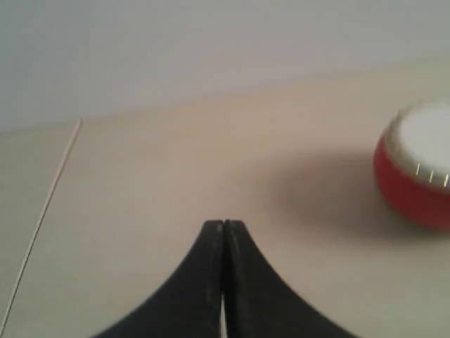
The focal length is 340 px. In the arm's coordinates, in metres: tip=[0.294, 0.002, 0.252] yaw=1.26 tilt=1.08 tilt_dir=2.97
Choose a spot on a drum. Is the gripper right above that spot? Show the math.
Drum: pixel (411, 158)
Going straight down, the gripper lands: below the image
Error right in the image: about 0.134 m
Error up in the image: about 0.151 m
Image right, in the arm's axes = (cos(yaw), sin(yaw)) = (cos(1.26), sin(1.26)) = (0.306, 0.952)
Image up, in the arm's axes = (-sin(yaw), cos(yaw)) = (-0.952, 0.306)
Move = error right * image right + error up * image up = 0.134 * (0.306, 0.952) + 0.151 * (-0.952, 0.306) = (-0.103, 0.174) m
Goal = tip + move = (0.294, 0.002) + (-0.103, 0.174) = (0.191, 0.176) m
Length of the move = sqrt((-0.103)^2 + 0.174^2) = 0.202 m
Lined up (within 0.02 m)? 0.202 >= 0.02, so no
